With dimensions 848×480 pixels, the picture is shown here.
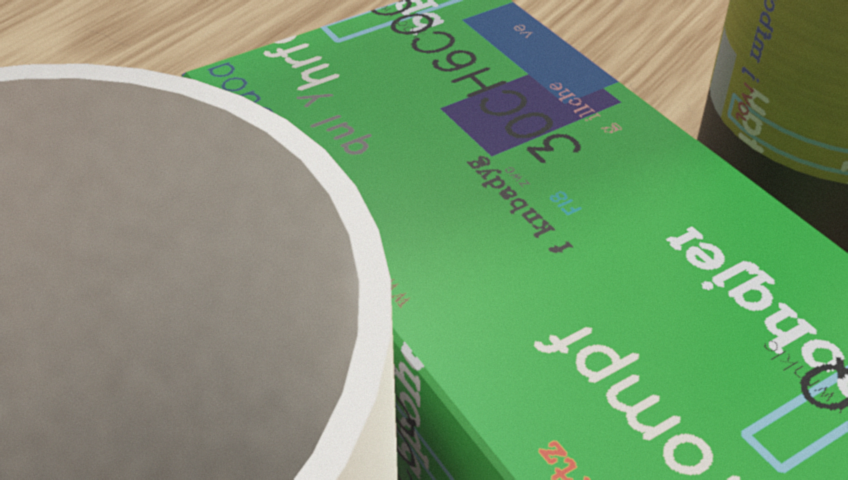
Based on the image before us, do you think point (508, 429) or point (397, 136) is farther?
point (397, 136)

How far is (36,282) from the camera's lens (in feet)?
0.479

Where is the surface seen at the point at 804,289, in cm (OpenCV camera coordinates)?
(5.3, 0.7, 14.1)

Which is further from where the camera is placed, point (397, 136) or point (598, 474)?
point (397, 136)

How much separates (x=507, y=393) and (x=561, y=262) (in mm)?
25

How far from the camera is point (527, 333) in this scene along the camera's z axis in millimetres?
135

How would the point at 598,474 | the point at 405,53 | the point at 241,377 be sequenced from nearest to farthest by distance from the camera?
1. the point at 598,474
2. the point at 241,377
3. the point at 405,53

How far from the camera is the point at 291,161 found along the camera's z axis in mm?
114

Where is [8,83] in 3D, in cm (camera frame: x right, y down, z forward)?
(-5.1, -1.9, 12.3)

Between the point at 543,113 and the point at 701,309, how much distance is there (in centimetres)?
4.8

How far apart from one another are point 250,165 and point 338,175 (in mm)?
17

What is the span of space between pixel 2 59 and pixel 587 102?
0.721 feet

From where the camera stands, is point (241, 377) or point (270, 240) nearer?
point (270, 240)

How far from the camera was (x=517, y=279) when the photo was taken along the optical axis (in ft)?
0.467

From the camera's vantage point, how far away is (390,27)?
0.189m

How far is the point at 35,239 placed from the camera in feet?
0.462

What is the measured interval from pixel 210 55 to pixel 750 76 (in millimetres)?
174

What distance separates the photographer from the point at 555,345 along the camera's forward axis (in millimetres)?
134

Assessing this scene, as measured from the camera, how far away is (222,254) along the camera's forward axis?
139 mm

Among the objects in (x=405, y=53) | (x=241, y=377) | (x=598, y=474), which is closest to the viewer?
(x=598, y=474)

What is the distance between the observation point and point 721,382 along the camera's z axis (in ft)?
0.424

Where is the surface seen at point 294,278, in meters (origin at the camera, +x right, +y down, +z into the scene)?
(-0.017, 0.005, 0.130)

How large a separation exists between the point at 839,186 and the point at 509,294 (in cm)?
10.9
